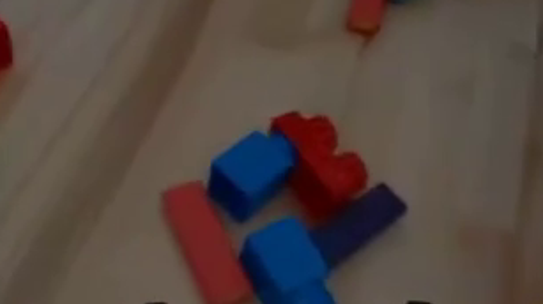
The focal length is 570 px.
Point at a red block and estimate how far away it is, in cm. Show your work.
Location: (190, 212)
Edges: (185, 254), (226, 235)
Size in the image = sqrt((226 - 185)^2 + (254 - 235)^2) = 45 px
Actual size ≈ 2.6 cm
Distance = focal length * actual size / size in the image = 570 * 2.6 / 45 = 32.9 cm
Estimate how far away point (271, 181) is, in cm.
32.7
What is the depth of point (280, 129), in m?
0.348
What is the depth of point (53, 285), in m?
0.309
